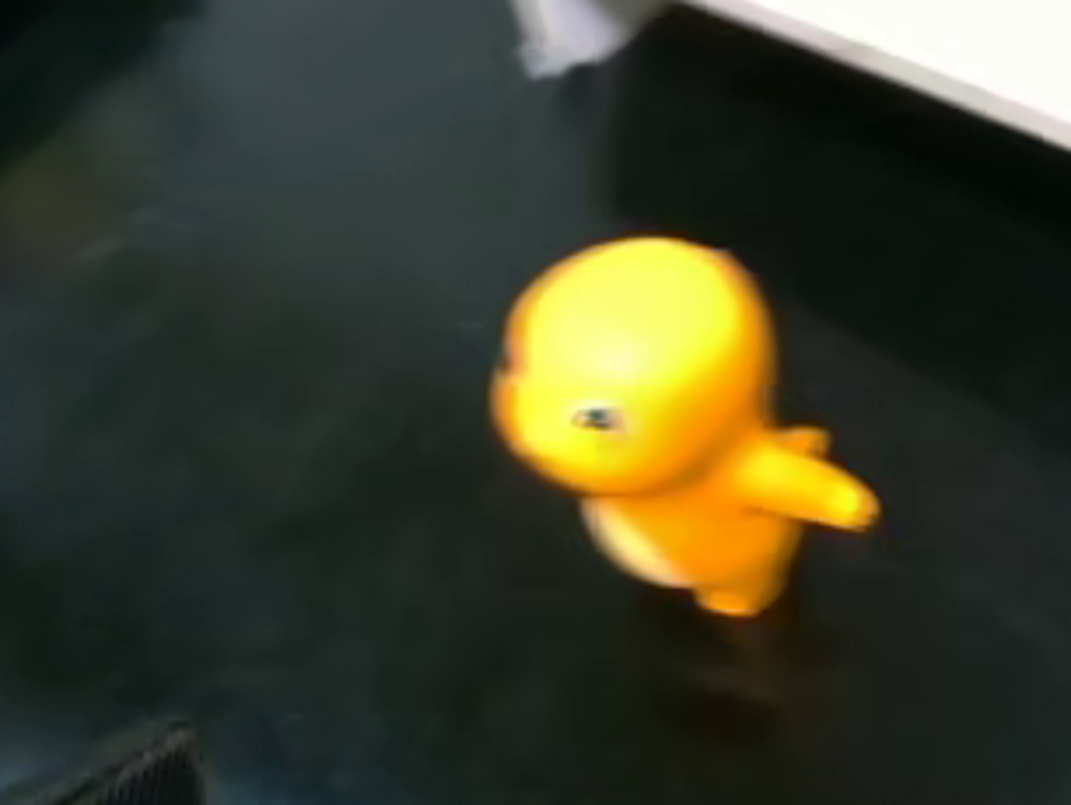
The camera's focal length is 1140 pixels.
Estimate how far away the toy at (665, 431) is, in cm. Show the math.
Actual size ≈ 6.3 cm
Edges: (581, 499), (772, 346)
Size in pixels = sqrt((772 - 581)^2 + (499 - 346)^2) = 245 px
Distance = focal length * actual size / size in pixels = 1140 * 6.3 / 245 = 29.3 cm
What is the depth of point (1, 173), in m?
0.559
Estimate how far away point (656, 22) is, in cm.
55.1
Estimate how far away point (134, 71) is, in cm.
59.4
